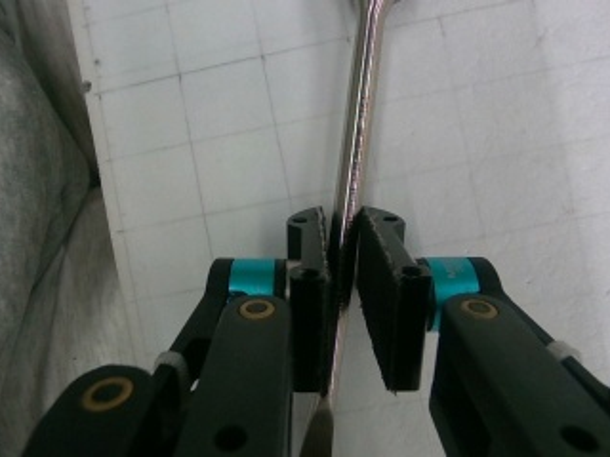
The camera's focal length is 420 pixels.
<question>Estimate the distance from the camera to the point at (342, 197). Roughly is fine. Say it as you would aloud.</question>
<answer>Ten centimetres.</answer>
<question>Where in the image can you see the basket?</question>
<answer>Can't see any basket.</answer>
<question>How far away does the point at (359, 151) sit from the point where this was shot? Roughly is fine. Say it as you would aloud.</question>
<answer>Eleven centimetres.</answer>
